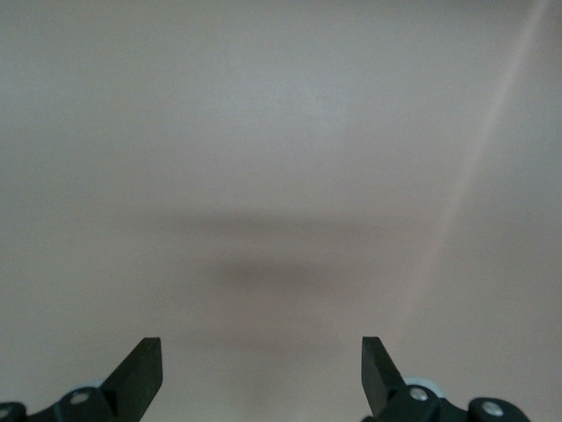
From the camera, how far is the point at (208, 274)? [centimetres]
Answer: 58.6 centimetres
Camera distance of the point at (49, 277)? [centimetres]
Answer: 58.4 centimetres
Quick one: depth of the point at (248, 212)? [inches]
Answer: 22.3 inches
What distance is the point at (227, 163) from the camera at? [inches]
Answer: 21.8 inches
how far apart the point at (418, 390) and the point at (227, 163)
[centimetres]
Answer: 48.9 centimetres
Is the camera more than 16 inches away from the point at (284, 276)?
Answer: Yes
